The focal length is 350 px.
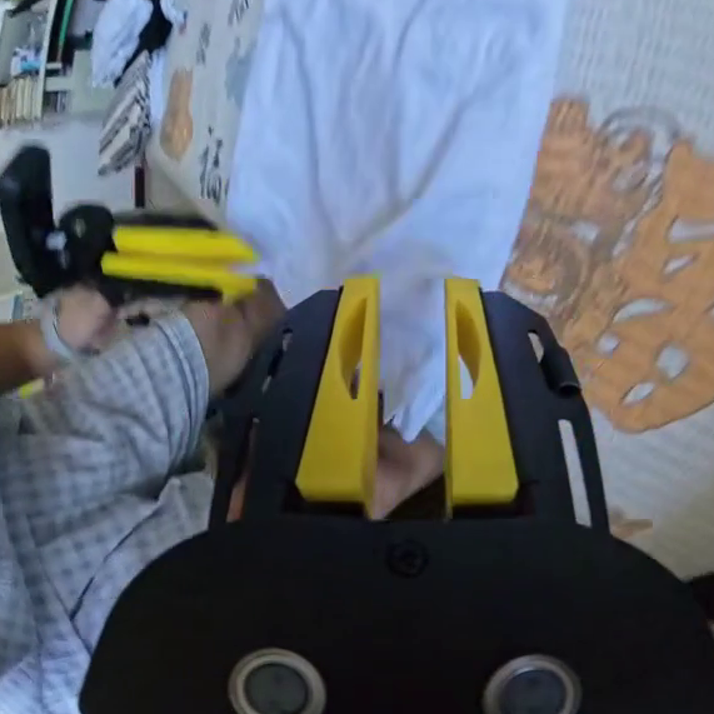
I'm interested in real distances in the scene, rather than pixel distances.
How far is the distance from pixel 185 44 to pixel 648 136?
0.619m

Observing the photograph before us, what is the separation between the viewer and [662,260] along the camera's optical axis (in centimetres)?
10.9

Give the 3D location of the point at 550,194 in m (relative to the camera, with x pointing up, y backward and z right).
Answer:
(0.073, -0.134, 0.089)

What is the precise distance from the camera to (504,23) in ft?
0.354

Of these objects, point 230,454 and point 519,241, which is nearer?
point 230,454

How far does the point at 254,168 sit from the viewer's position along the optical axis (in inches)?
11.56

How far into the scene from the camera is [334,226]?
0.804 ft

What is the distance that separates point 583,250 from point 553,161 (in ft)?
0.145

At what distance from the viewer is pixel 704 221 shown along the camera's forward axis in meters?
0.089

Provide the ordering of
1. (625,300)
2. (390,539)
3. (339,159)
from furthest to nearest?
(339,159), (625,300), (390,539)

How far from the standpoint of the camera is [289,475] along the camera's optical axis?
0.069 metres

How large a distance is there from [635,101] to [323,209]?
21.2 cm

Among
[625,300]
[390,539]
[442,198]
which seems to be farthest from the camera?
[442,198]

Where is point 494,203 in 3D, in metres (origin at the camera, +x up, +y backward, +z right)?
(0.076, -0.154, 0.068)

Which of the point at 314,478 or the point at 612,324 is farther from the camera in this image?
the point at 612,324

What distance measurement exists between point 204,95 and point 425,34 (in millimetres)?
353

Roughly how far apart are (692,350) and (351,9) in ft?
0.941

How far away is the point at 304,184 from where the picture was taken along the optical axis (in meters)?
0.251

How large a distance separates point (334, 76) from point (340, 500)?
250mm

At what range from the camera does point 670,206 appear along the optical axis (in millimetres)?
97

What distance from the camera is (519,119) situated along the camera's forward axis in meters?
0.127

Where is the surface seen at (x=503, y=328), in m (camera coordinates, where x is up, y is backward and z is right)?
(0.007, -0.091, 0.040)
